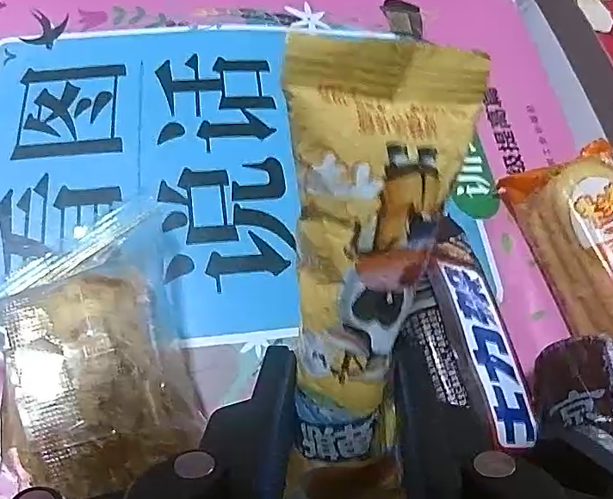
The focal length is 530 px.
**Question:** What is the Euclidean distance between the surface at (359, 469) and the surface at (210, 263)? (in millimetres) No need to be exact.
**Answer:** roughly 70 millimetres

**Question:** the surface at (359, 469) or the surface at (56, 223) nearer to camera
**Answer:** the surface at (359, 469)

**Question:** What's the depth of the surface at (210, 263) in this frame? (in millimetres) No need to be exact.
**Answer:** roughly 145 millimetres

**Question:** Distance of the surface at (603, 62) from the lens? (in millimetres) No need to be exact.
**Answer:** roughly 187 millimetres

**Question:** So how far away from us is the surface at (3, 233) in this picture? (in millimetres) No need to be exact.
**Answer:** roughly 136 millimetres

**Question:** camera to the surface at (603, 59) distance pls
(in millimetres) No need to be exact.
**Answer:** roughly 187 millimetres

**Question:** Estimate depth: the surface at (27, 233). (in millimetres) No need to be exact.
**Answer:** roughly 138 millimetres

**Question:** distance the surface at (603, 62) and the surface at (3, 233)
(in millimetres) No need to be exact.
**Answer:** roughly 229 millimetres

